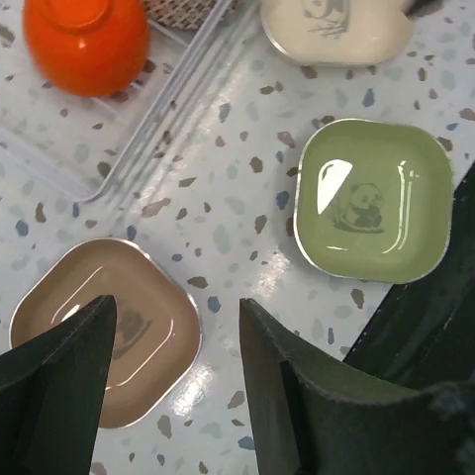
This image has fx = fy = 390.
With col = int(2 * x / width), which index would the brown plate @ (158, 333) get, column 1 or column 0?
(a) column 1
(b) column 0
=> (b)
Which vertical edge of the frame is not the closest one to the green plate @ (374, 205), left or right?
(a) right
(b) left
=> (b)
